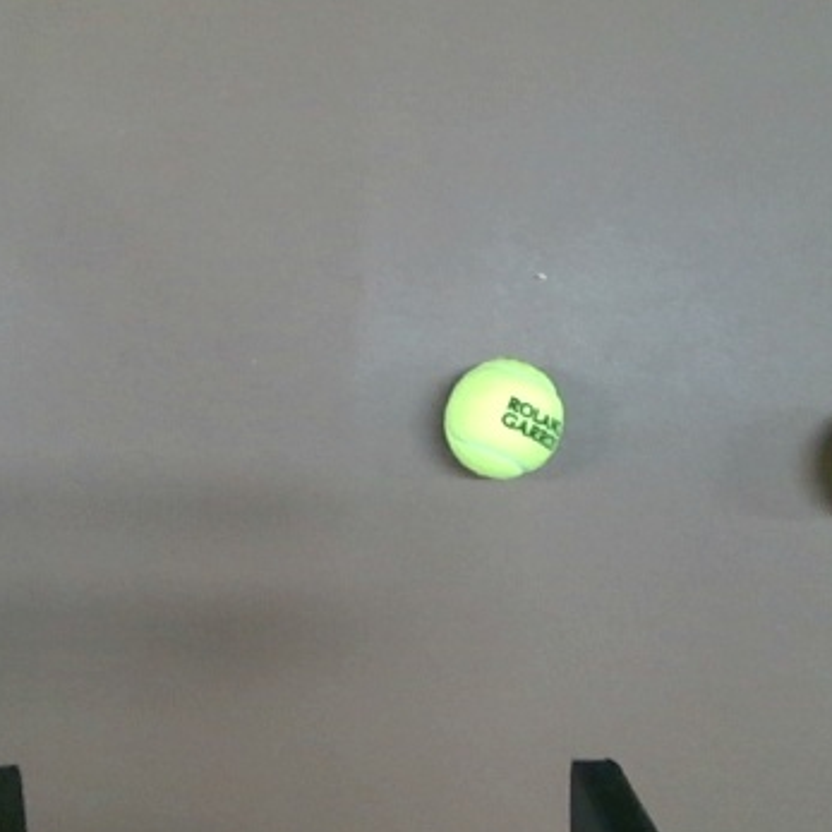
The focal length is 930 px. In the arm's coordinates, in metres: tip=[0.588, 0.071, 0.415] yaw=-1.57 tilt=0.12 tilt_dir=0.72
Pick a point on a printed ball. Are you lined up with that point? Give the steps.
Printed ball: at (504, 418)
Where the gripper would land: (389, 520)
Error right in the image ≈ 0.066 m
Error up in the image ≈ 0.063 m
Image right, in the arm's axes = (cos(yaw), sin(yaw)) = (cos(-1.57), sin(-1.57)) = (0.001, -1.000)
Image up, in the arm's axes = (-sin(yaw), cos(yaw)) = (1.000, 0.001)
Move = error right × image right + error up × image up = 0.066 × (0.001, -1.000) + 0.063 × (1.000, 0.001) = (0.063, -0.066) m
Target = tip + move = (0.588, 0.071) + (0.063, -0.066) = (0.651, 0.005) m
Length of the move = √(0.063² + (-0.066)²) = 0.091 m
Lined up (within 0.02 m)? 0.091 ≥ 0.02, so no
